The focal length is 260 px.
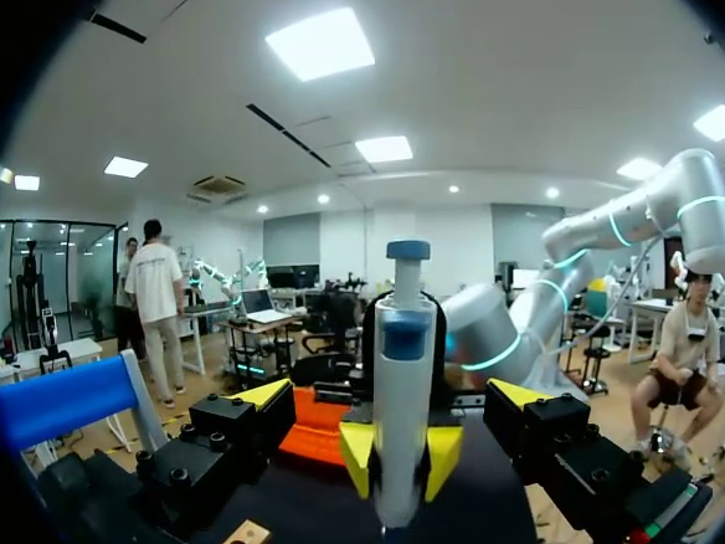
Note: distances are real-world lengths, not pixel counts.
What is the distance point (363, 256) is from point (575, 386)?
4.51 metres

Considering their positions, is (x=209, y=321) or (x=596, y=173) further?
(x=209, y=321)

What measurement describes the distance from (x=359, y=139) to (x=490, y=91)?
5.103 ft

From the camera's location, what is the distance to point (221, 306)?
3.11 meters

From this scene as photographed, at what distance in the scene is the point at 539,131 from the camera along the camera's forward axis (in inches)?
81.31

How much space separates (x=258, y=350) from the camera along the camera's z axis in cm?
253.5

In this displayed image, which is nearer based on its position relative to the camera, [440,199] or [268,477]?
[268,477]

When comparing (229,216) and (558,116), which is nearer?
(558,116)

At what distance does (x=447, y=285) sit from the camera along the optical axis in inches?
195.92

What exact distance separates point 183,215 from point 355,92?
4028 mm

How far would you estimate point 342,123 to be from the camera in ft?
7.84

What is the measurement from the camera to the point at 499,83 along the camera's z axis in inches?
59.40

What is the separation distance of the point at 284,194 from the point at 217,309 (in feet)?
7.67

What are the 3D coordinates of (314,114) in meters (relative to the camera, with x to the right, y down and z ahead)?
(-0.486, -1.502, 2.177)

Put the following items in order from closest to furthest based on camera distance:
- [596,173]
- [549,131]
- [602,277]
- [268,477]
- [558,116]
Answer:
[268,477], [558,116], [549,131], [596,173], [602,277]

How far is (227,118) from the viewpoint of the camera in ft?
6.48

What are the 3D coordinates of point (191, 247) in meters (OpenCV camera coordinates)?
(-3.301, -0.506, 4.306)

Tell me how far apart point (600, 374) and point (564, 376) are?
743 mm

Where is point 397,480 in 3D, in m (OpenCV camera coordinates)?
(0.015, 0.103, 0.100)

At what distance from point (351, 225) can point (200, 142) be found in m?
3.66

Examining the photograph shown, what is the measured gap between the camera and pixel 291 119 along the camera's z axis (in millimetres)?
2224

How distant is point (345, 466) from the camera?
405mm

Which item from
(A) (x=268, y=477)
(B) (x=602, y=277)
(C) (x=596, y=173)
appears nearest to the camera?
(A) (x=268, y=477)
